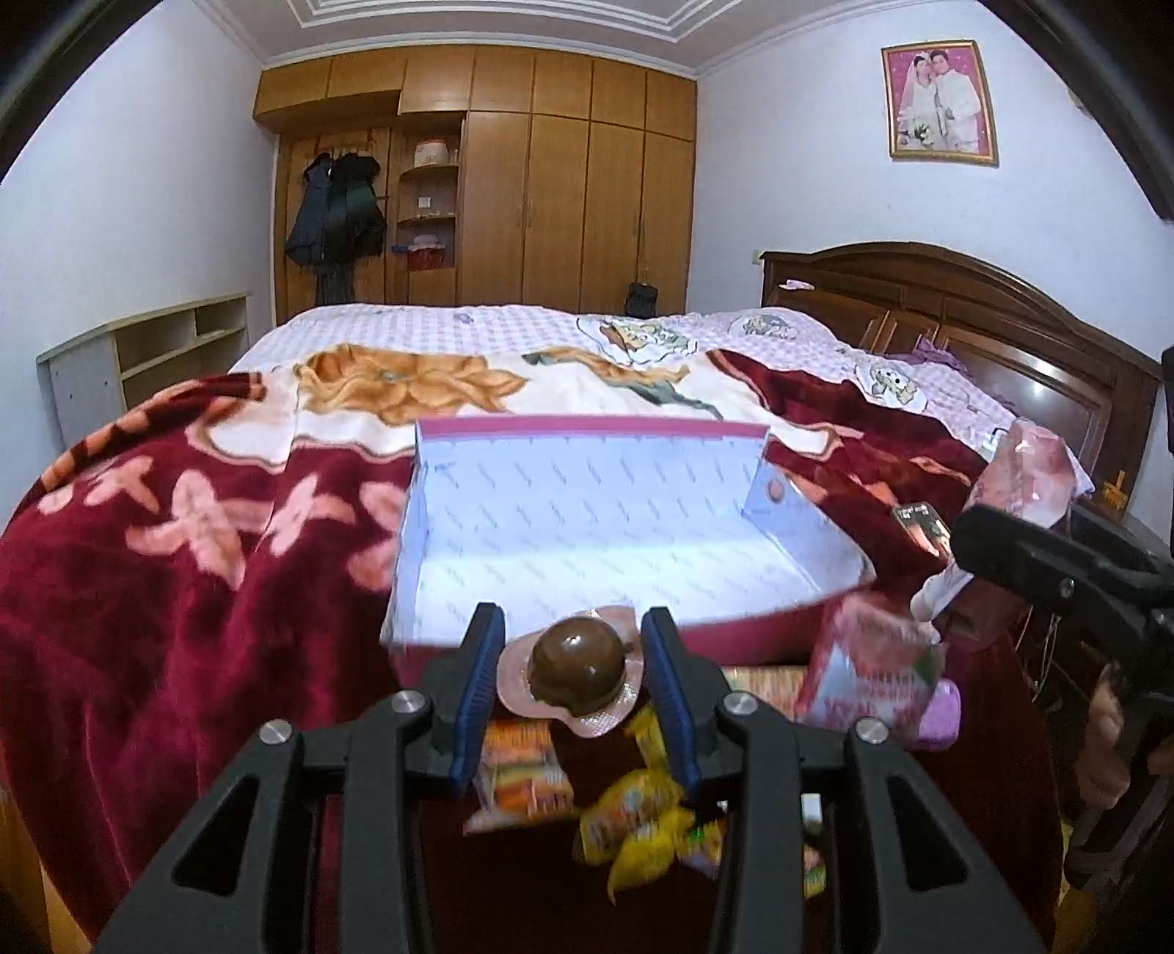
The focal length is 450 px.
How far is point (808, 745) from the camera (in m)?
0.07
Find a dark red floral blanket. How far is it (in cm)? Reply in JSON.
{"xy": [197, 568], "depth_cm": 23.9}
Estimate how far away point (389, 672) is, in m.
0.21
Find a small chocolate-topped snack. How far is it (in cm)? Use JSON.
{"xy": [577, 664], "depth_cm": 10.2}
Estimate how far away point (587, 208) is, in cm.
249.3
